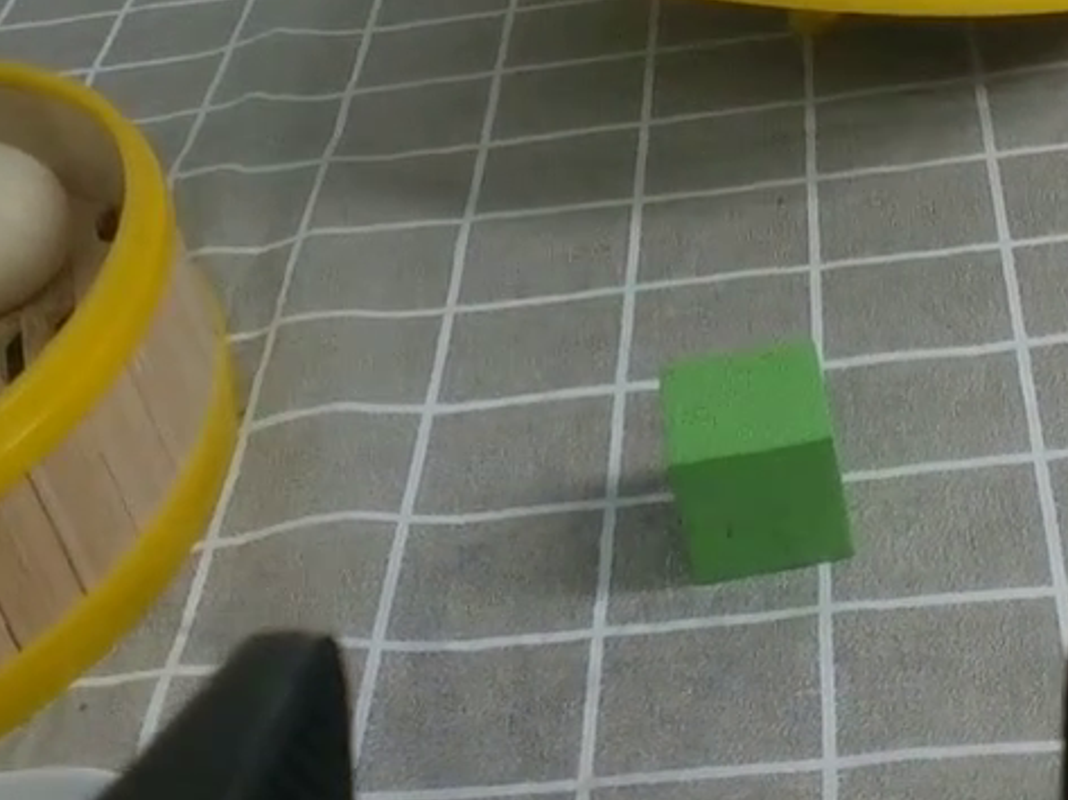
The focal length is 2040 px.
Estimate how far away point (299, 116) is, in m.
0.628
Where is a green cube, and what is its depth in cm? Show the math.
Position in the image: (748, 425)
Edges: (734, 353), (771, 572)
Span in the image = sqrt((771 - 734)^2 + (572 - 353)^2) = 222 px
Real span ≈ 4.6 cm
Distance = focal length * real span / span in the image = 2040 * 4.6 / 222 = 42.3 cm
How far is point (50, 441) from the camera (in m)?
0.429
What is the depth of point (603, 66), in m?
0.615
